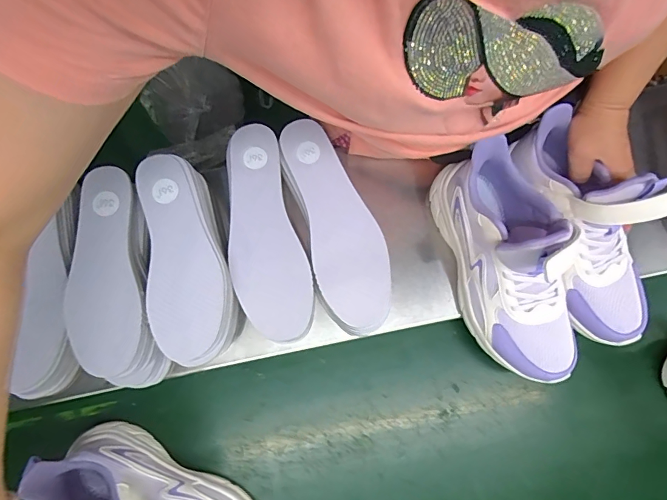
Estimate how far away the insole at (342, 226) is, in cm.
45.3
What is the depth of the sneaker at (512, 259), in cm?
40.5
